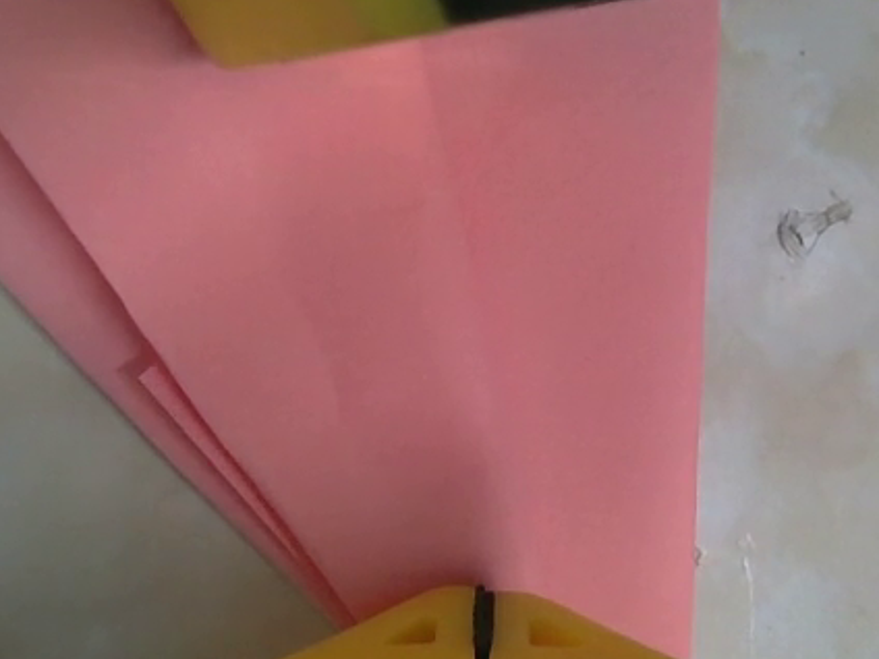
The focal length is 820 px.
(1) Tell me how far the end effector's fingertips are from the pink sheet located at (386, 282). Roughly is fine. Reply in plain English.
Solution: Measured from the fingertips, the pink sheet located at (386, 282) is 4 cm away.
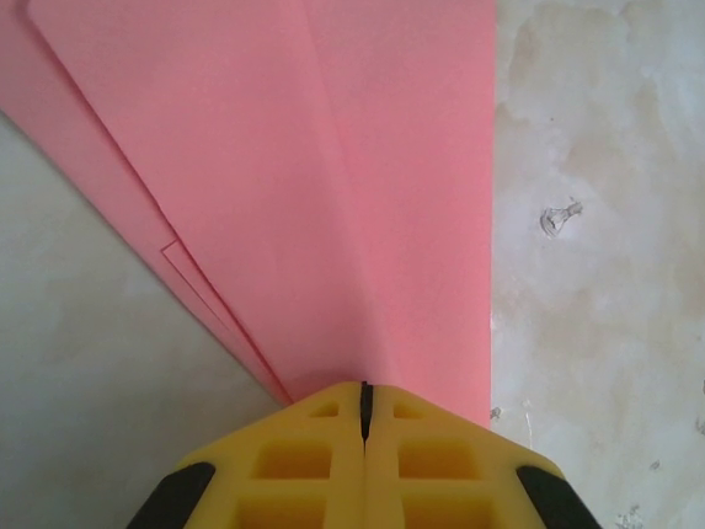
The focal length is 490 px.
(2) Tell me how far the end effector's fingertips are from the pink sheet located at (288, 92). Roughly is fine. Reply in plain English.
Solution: Measured from the fingertips, the pink sheet located at (288, 92) is 6 cm away.
